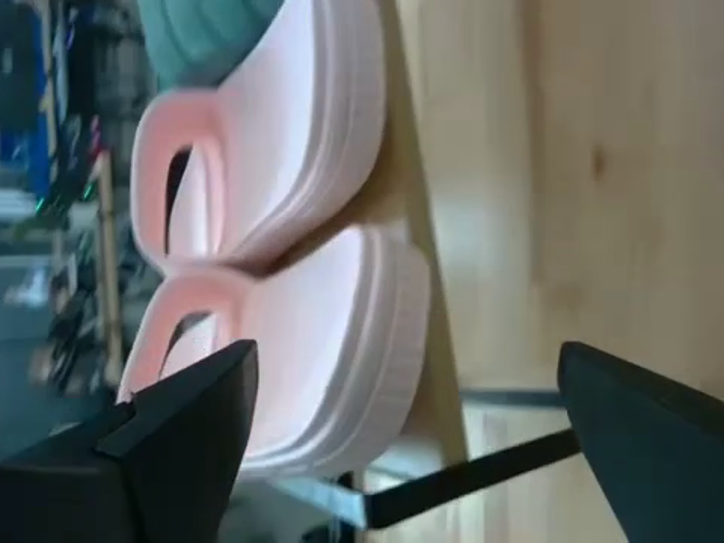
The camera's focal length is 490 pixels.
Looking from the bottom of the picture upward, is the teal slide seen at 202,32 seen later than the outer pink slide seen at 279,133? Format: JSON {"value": "yes"}
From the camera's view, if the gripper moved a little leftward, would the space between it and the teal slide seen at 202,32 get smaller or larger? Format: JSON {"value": "smaller"}
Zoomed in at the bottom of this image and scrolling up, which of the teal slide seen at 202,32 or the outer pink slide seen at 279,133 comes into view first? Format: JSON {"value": "the outer pink slide"}
